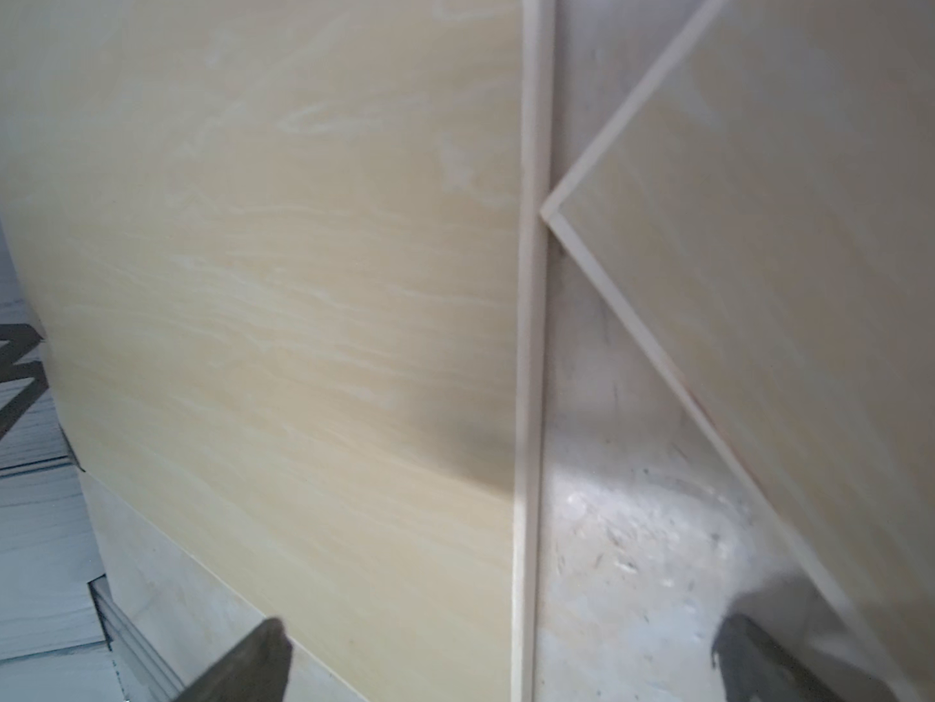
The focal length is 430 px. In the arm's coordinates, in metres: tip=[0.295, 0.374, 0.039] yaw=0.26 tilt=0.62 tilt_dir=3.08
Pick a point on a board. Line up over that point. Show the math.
Board: pixel (844, 210)
Going straight down, the gripper lands at: (564, 557)
Gap right in the image ≈ 0.046 m
Gap up in the image ≈ 0.080 m
Image right, in the arm's axes = (cos(yaw), sin(yaw)) = (cos(0.26), sin(0.26)) = (0.966, 0.257)
Image up, in the arm's axes = (-sin(yaw), cos(yaw)) = (-0.257, 0.966)
Move = gap right · image right + gap up · image up = 0.046 · (0.966, 0.257) + 0.080 · (-0.257, 0.966) = (0.024, 0.089) m
Goal = tip + move = (0.295, 0.374) + (0.024, 0.089) = (0.319, 0.463) m
Distance to move = √(0.024² + 0.089²) = 0.092 m
Already lined up (within 0.02 m)? 0.092 ≥ 0.02, so no
